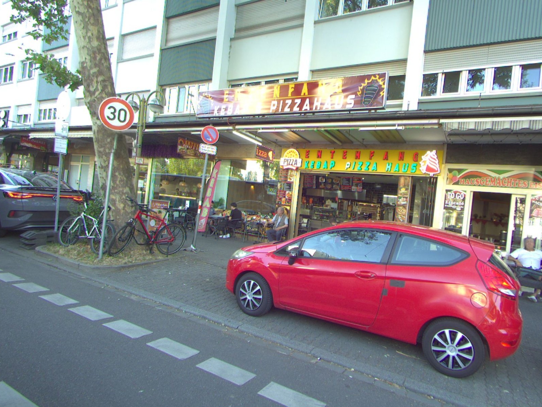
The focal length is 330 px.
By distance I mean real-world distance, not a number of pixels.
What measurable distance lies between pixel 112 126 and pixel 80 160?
14.2 meters

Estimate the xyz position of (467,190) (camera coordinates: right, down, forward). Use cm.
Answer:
(501, -31, 826)

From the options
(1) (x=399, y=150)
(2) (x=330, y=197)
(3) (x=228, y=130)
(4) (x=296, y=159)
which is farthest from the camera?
(2) (x=330, y=197)

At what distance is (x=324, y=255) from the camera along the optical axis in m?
4.28

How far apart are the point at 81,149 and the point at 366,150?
1527cm

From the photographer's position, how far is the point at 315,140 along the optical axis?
10.5 metres

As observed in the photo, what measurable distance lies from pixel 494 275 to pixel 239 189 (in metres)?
11.0

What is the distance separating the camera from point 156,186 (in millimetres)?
15119

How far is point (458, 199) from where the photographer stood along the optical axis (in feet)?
27.4

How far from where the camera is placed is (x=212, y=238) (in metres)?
11.3

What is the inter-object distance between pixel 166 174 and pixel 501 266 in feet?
44.5

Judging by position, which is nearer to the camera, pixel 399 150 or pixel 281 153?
pixel 399 150

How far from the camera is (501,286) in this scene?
10.6ft

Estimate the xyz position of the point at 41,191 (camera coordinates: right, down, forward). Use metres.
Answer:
(-5.38, -0.28, 8.20)

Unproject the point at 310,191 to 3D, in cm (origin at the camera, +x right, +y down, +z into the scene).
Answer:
(196, -57, 1622)

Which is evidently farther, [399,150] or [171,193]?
[171,193]

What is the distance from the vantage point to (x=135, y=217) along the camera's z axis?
22.8 ft

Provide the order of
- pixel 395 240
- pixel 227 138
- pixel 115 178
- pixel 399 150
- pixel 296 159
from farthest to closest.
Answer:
pixel 227 138 > pixel 296 159 > pixel 399 150 > pixel 115 178 > pixel 395 240

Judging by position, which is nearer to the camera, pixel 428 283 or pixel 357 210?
pixel 428 283

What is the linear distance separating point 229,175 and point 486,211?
1001 cm

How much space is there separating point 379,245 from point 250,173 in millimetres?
8512

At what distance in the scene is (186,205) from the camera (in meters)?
15.2

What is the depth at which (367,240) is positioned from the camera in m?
4.08
